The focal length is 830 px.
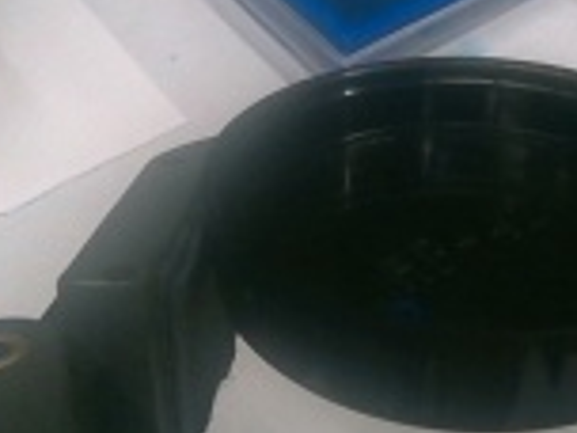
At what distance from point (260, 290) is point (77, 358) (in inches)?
0.77

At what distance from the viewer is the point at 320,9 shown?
210 mm

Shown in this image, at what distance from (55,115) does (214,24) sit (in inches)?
1.97

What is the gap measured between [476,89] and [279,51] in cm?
10.3

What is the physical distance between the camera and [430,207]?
0.404 ft

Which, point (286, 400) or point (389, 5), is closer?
point (286, 400)

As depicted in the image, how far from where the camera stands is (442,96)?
0.417ft

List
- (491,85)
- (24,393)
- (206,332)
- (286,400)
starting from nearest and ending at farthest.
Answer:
(24,393) < (206,332) < (491,85) < (286,400)

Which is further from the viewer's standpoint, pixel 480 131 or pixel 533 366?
pixel 480 131

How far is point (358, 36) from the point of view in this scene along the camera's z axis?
0.204 meters

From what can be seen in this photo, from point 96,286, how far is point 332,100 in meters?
0.058

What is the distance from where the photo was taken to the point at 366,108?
12.6 cm

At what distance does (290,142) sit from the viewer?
0.392ft

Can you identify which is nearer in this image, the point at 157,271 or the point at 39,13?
the point at 157,271

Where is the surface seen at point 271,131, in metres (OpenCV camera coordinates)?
(-0.002, -0.012, 0.116)

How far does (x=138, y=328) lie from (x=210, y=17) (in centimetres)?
16.4

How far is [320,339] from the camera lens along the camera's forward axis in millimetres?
83

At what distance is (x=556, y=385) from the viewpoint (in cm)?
7.8

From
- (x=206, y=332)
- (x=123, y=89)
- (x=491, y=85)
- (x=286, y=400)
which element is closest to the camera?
(x=206, y=332)

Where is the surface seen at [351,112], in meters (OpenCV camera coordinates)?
(0.010, -0.016, 0.125)

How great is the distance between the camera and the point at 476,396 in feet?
0.260

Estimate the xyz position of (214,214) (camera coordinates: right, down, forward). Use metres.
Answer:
(-0.008, 0.000, 0.093)

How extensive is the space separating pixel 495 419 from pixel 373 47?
139mm
